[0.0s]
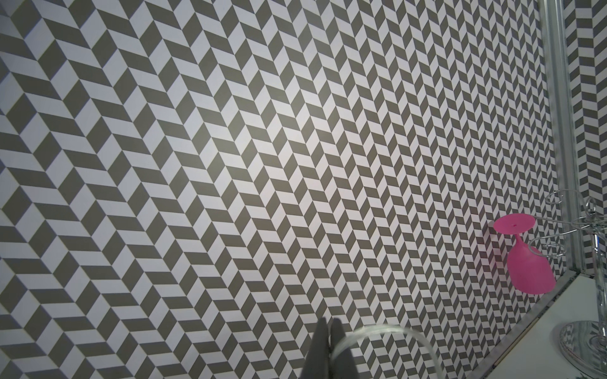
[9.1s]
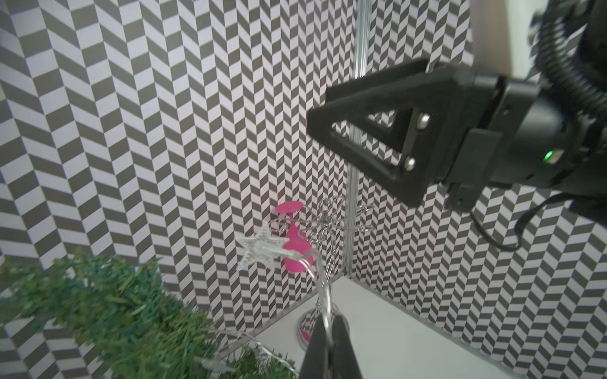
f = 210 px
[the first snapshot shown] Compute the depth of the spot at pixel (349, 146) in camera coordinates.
0.384 meters.
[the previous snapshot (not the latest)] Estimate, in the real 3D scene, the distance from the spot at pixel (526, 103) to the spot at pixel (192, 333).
0.845 meters.
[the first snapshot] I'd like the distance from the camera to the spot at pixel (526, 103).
0.518 meters.
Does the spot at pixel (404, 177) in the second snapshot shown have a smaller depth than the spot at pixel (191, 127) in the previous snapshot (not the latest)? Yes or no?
Yes.
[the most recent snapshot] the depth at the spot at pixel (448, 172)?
0.115 meters.
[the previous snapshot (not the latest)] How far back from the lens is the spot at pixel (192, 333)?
0.333 meters.
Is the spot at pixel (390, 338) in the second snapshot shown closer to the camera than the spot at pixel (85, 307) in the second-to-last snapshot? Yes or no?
No.
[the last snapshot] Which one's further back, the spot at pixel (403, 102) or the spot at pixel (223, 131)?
The spot at pixel (223, 131).
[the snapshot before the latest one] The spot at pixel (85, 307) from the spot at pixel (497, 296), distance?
0.842 meters.
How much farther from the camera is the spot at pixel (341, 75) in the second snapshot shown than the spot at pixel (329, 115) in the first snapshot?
0.276 meters.
